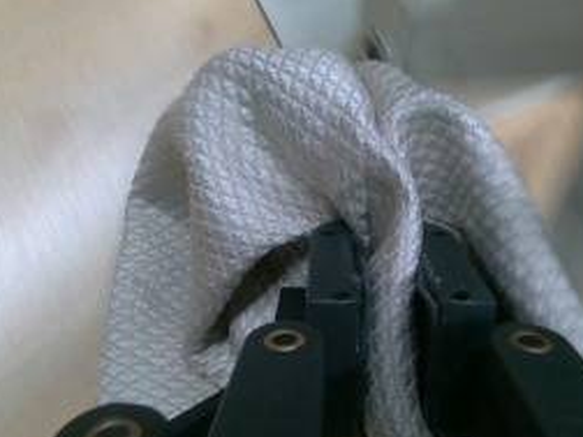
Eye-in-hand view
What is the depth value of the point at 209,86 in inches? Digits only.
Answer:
4.0
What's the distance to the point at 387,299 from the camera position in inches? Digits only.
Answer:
3.4
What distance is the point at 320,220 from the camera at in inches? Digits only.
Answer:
4.0
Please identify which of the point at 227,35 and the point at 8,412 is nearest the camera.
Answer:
point at 8,412
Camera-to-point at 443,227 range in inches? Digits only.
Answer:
3.8
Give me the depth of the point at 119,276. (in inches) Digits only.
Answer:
4.4
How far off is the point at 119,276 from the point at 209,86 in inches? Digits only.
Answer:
1.8
